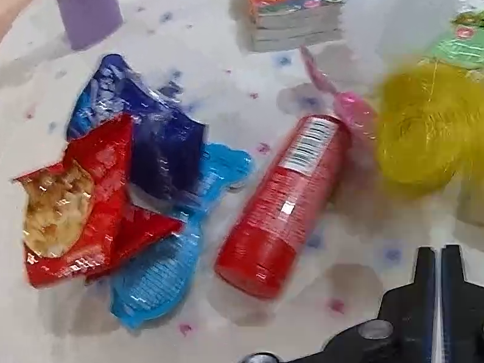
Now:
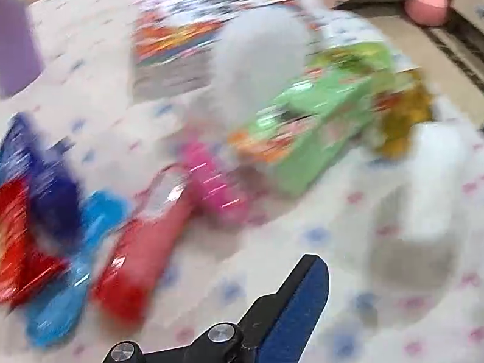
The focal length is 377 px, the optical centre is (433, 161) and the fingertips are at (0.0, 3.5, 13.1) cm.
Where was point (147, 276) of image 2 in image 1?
[294, 239]
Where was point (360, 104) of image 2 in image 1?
out of view
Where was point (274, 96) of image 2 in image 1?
[426, 50]
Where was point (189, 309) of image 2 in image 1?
[338, 281]
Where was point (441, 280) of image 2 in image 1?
out of view
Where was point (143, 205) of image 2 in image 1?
[284, 156]
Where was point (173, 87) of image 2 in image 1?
[295, 38]
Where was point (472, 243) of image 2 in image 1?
out of view
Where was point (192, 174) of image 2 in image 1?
[342, 124]
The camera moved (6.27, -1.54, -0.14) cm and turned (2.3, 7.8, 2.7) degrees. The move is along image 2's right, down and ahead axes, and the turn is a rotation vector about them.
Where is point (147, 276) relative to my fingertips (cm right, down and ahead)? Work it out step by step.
Same point in image 1: (294, 239)
Lens distortion: too large to triangulate
Depth by eye ≈ 13.1 cm
Right of the camera ≈ -13.2 cm
Down from the camera ≈ 5.3 cm
From the fingertips = (right, down, depth) - fingertips = (-13.2, 5.3, 13.1) - (0.0, 3.5, 13.1) = (-13.2, 1.8, 0.0) cm
Would closing now pinch that exact spot? no
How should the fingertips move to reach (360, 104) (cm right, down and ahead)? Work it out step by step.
Same point in image 1: out of view, so can't triangulate
Depth by eye ≈ 23.0 cm
Right of the camera = (x - centre x) * depth / focal length = (360 - 433) * 23.0 / 377 = -4.5 cm
Down from the camera = (y - centre y) * depth / focal length = (104 - 161) * 23.0 / 377 = -3.5 cm
From the fingertips = (right, down, depth) - fingertips = (-4.5, -3.5, 23.0) - (0.0, 3.5, 13.1) = (-4.5, -7.0, 9.9) cm
Would closing now pinch that exact spot? no
